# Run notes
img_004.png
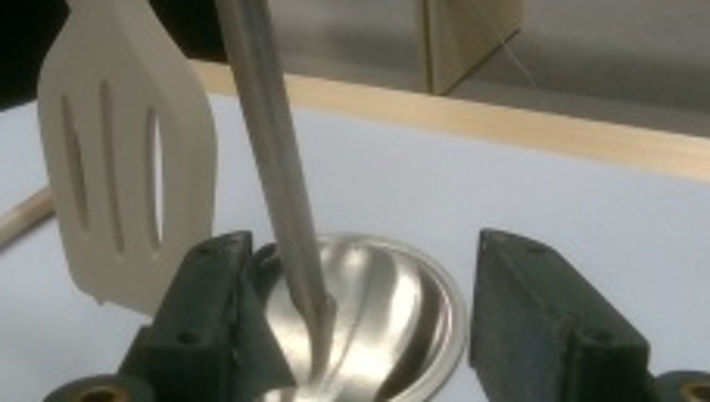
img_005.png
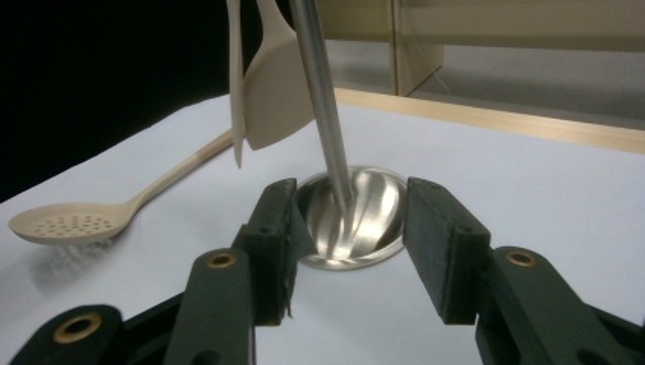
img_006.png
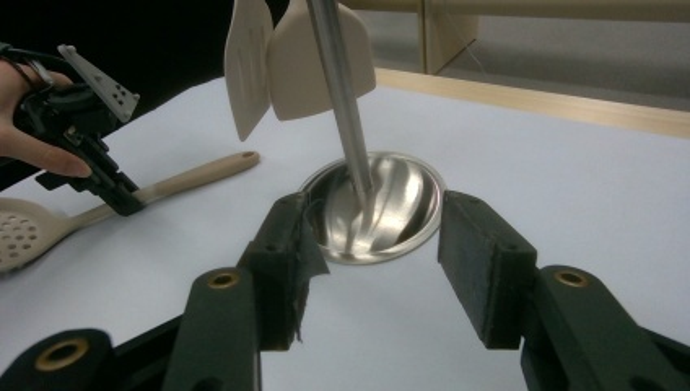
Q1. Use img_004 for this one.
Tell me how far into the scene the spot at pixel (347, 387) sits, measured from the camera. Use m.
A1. Looks like 0.30 m.

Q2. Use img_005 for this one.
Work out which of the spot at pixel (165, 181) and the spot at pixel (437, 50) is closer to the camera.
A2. The spot at pixel (165, 181) is in front.

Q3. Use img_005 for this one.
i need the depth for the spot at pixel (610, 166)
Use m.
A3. That's 0.31 m.

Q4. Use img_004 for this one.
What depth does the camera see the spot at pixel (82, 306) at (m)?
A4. The spot at pixel (82, 306) sits about 0.37 m away.

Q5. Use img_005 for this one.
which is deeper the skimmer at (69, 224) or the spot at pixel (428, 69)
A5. The spot at pixel (428, 69) is deeper.

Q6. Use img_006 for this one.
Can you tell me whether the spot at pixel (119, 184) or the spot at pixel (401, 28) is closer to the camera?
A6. The spot at pixel (119, 184).

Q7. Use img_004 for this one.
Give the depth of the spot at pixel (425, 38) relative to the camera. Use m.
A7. It's 1.83 m away.

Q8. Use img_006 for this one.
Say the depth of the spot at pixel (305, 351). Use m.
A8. Roughly 0.24 m.

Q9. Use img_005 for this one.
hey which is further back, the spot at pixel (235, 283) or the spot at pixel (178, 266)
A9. The spot at pixel (178, 266), by depth.

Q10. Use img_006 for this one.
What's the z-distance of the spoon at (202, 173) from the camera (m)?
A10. Somewhere near 0.39 m.

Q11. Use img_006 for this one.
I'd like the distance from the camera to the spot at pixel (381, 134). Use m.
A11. The depth is 0.41 m.

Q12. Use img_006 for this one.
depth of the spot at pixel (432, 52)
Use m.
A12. 1.73 m.

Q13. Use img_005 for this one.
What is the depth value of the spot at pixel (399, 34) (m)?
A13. About 1.64 m from the camera.

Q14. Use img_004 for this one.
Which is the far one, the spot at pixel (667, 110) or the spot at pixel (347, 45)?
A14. The spot at pixel (347, 45).

